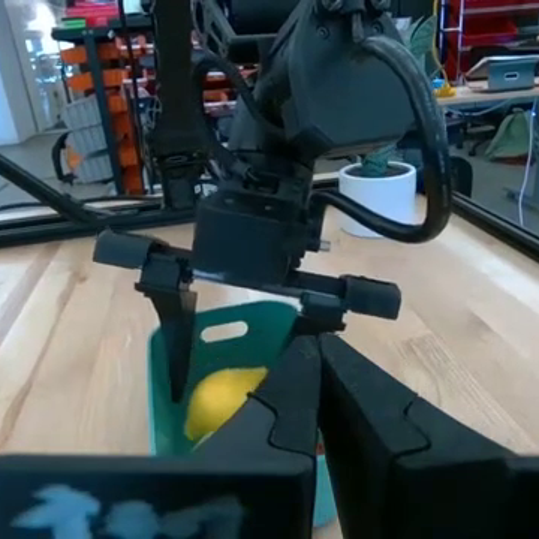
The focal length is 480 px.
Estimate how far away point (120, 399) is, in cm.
33.7
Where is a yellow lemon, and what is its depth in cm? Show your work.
Position in the image: (223, 390)
Edges: (184, 430), (245, 368)
Size in the image = √((245 - 184)² + (430 - 368)²) = 87 px
Real size ≈ 5.2 cm
Distance = focal length × real size / size in the image = 480 × 5.2 / 87 = 28.7 cm
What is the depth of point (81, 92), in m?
2.20
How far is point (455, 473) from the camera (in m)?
0.04
